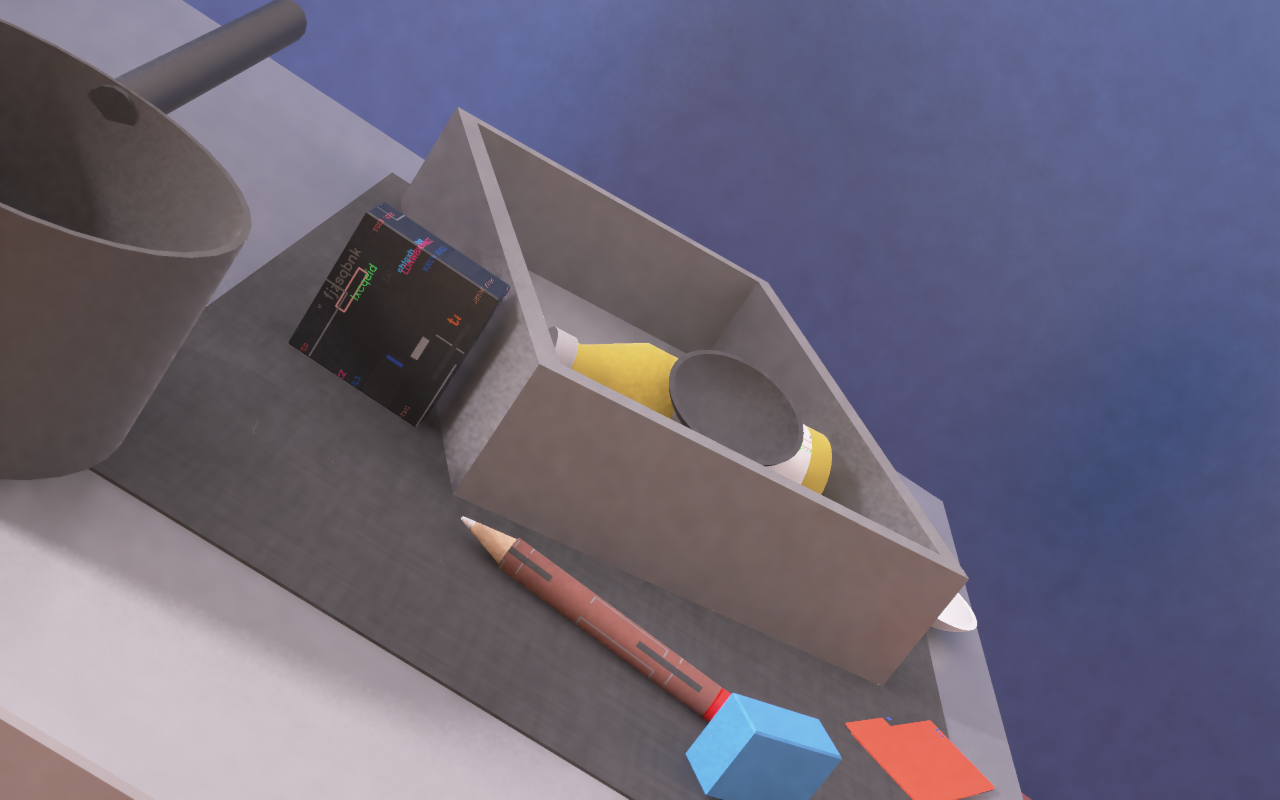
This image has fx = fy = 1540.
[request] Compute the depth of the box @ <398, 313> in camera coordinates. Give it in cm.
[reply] Its depth is about 72.1 cm.
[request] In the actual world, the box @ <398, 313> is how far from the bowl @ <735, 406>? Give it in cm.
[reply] approx 21.0 cm
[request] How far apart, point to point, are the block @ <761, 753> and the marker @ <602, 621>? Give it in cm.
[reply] Straight line: 9.3 cm.
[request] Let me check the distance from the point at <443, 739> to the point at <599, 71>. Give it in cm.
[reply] Around 271.7 cm, point to point.
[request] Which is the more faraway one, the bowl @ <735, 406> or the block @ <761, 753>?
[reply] I'd go with the bowl.
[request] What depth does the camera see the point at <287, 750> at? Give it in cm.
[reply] It's roughly 48.0 cm from the lens.
